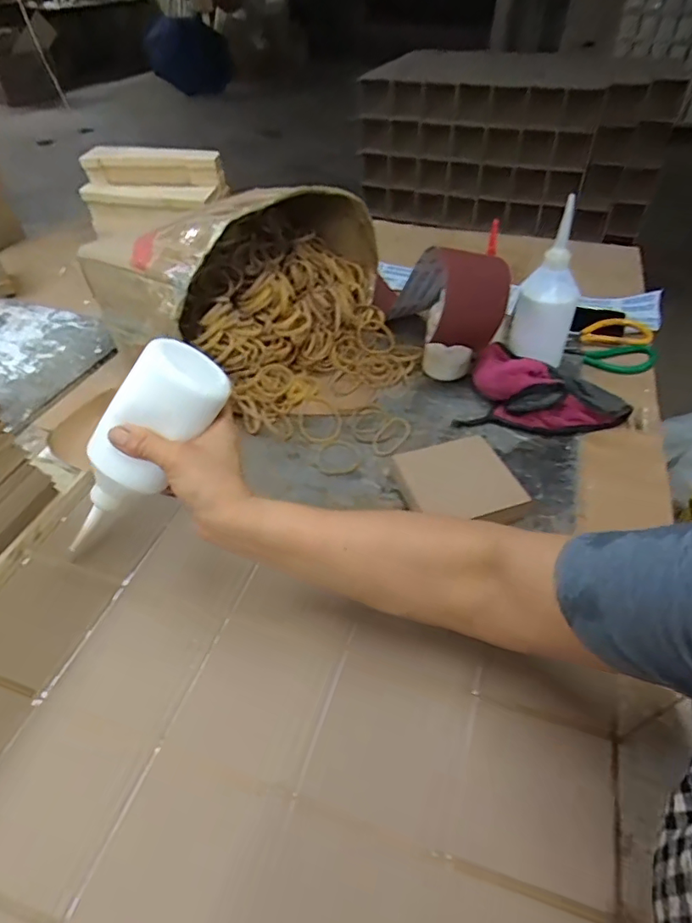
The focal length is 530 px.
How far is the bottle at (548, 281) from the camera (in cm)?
65.3
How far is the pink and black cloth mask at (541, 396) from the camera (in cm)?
64.6
